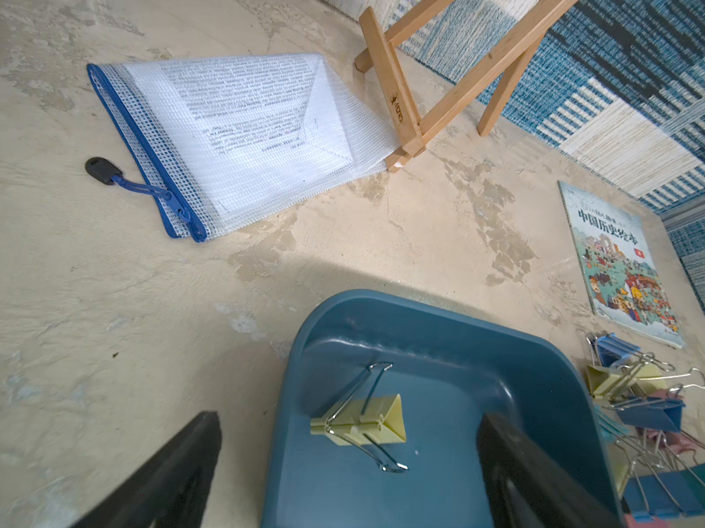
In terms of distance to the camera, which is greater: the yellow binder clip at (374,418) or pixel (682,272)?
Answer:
Pixel (682,272) is deeper.
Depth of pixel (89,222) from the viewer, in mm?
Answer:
Roughly 196 millimeters.
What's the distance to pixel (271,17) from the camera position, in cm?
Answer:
Looks like 36.6 centimeters.
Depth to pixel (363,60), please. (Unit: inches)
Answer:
Maybe 15.3 inches.
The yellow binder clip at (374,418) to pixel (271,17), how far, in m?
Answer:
0.435 meters or so.
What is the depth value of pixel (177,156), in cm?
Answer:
Depth: 22.8 centimeters.
